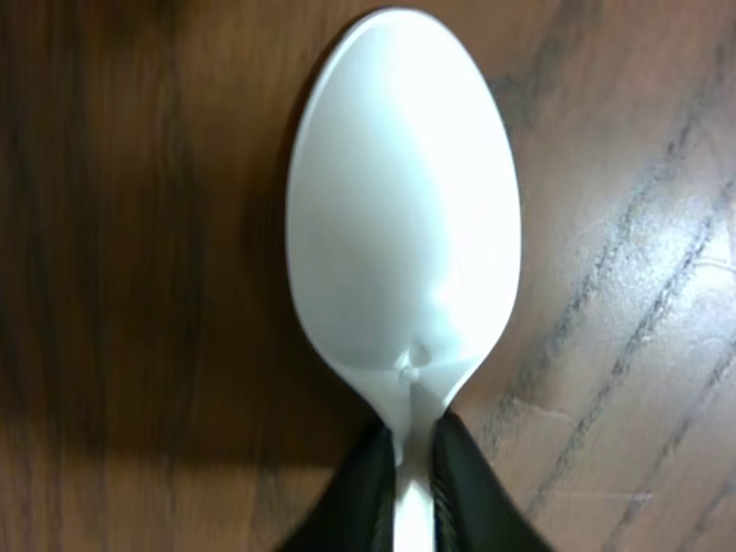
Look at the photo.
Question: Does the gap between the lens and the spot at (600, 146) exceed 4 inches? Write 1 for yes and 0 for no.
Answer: 0

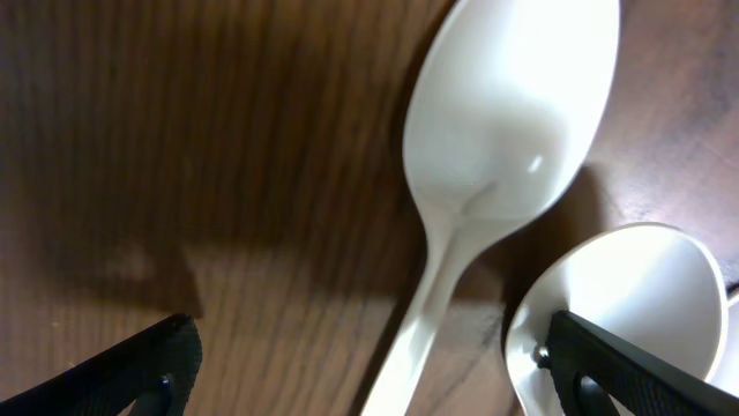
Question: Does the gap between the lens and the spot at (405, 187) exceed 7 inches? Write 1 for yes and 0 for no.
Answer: 0

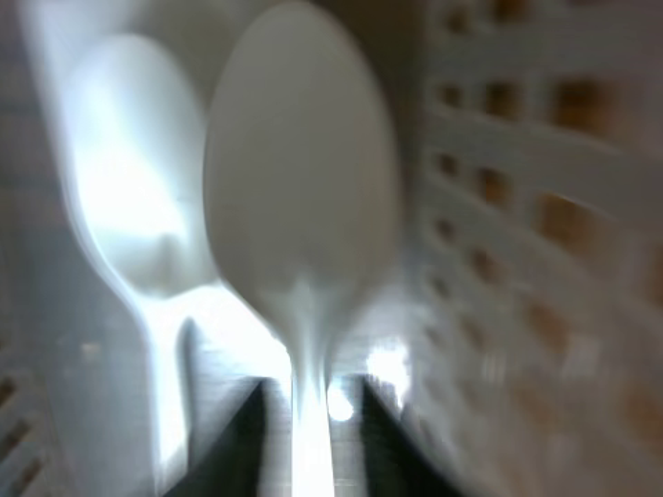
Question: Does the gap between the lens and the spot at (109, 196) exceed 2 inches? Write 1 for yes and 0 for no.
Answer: 1

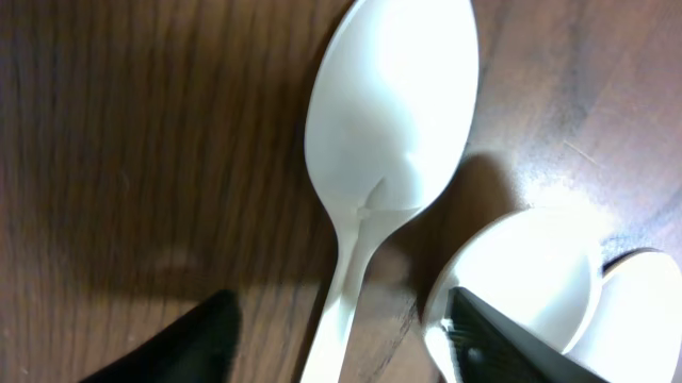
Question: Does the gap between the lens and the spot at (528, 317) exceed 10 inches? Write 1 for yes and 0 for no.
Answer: 0

